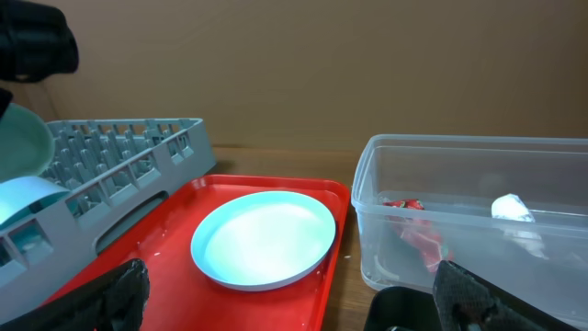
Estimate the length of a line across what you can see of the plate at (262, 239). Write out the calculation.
True span ≈ 18.0 cm
Edges: (191, 241), (333, 241)
Apparent span = 333 - 191 = 142 px
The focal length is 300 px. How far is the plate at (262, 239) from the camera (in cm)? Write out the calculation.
Depth = focal length · true span / apparent span = 300 · 18.0 / 142 = 38.0 cm
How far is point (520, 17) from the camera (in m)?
0.437
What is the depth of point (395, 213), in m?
0.258
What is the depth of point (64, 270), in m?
0.360
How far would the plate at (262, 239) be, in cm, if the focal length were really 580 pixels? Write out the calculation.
Depth = focal length · true span / apparent span = 580 · 18.0 / 142 = 73.5 cm
